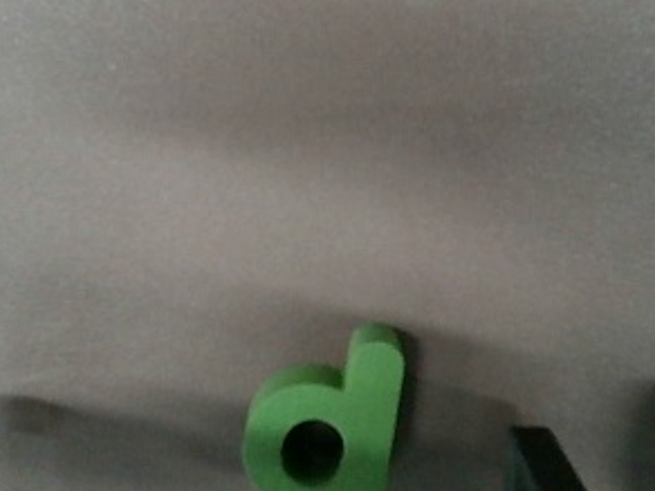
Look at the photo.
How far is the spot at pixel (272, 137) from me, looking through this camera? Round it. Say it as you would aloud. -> Fourteen centimetres
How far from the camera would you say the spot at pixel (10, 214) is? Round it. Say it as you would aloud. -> Fifteen centimetres
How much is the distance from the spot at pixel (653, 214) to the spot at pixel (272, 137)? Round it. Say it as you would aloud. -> Six centimetres
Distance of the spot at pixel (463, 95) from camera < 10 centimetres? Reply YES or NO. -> NO
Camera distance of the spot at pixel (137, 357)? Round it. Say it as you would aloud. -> Fifteen centimetres
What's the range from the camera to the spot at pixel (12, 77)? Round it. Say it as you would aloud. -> Fourteen centimetres
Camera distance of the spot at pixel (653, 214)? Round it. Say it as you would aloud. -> Fourteen centimetres
